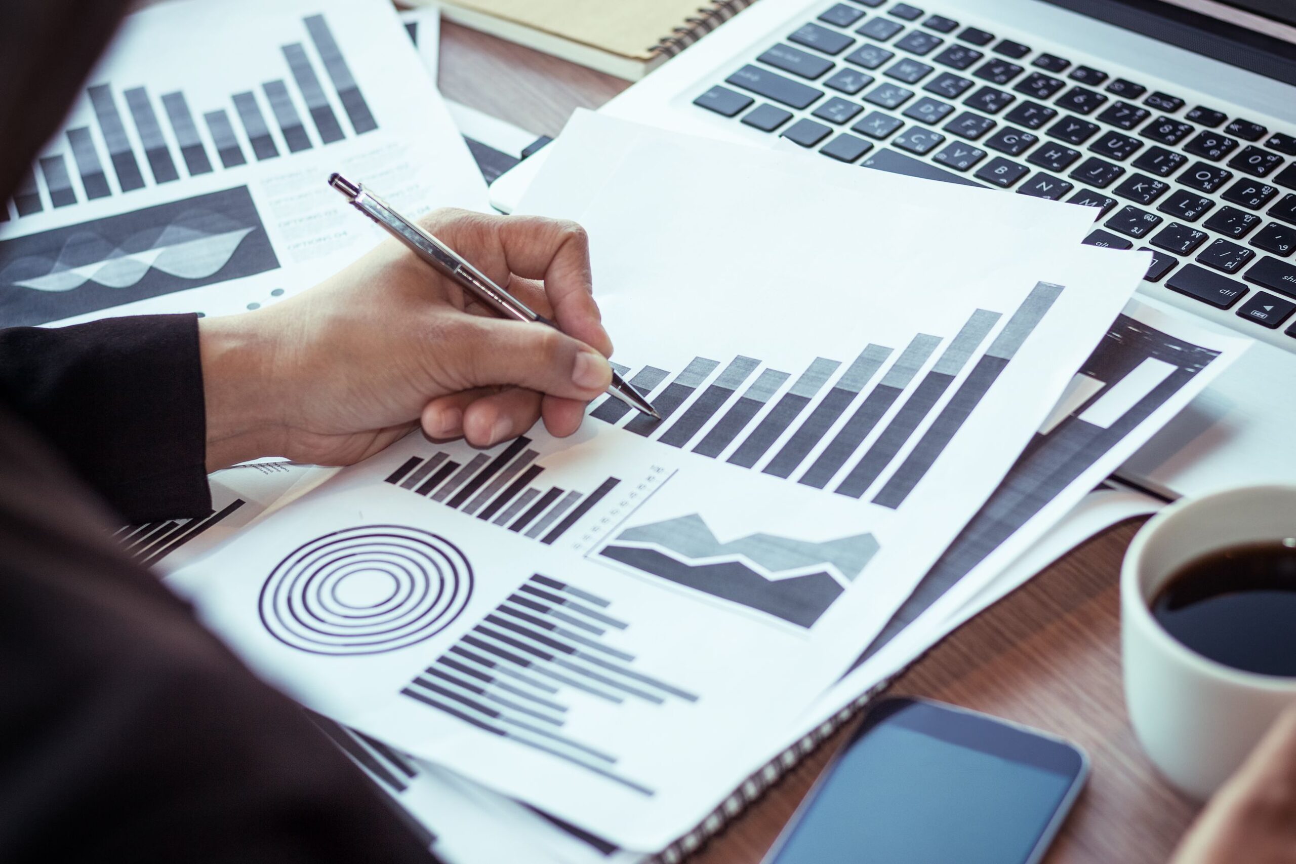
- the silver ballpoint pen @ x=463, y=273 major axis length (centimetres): 12.9
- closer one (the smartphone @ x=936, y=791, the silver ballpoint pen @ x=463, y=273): smartphone
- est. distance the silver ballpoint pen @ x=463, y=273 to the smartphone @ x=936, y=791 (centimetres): 22.6
